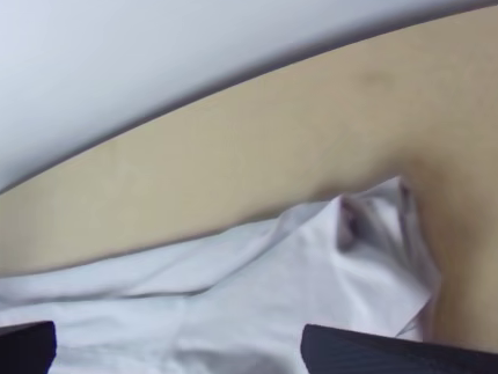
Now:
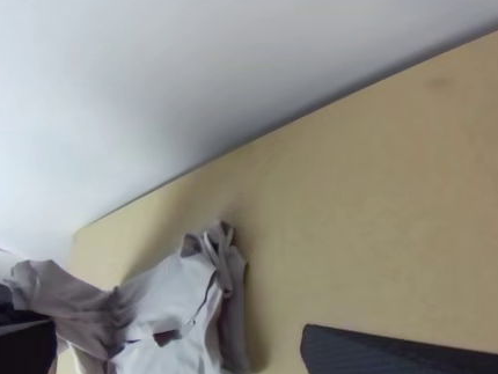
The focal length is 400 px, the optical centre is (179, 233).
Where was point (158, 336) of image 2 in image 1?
hidden
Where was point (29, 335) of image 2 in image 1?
on the gripper
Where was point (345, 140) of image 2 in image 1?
[230, 150]
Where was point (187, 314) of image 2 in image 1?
hidden
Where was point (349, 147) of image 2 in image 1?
[234, 161]
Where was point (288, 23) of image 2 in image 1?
out of view
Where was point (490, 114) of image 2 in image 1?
[447, 136]
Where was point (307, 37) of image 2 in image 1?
[180, 6]
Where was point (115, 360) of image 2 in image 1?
out of view
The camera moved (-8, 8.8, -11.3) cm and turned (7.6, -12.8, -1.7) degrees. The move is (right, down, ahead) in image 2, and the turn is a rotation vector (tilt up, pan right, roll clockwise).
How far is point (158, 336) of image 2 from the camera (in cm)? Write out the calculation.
In image 1: hidden, so can't triangulate
Estimated depth ≈ 62.1 cm
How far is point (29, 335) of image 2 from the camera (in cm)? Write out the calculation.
In image 1: it moves with the camera, so can't triangulate
Estimated depth ≈ 9.1 cm
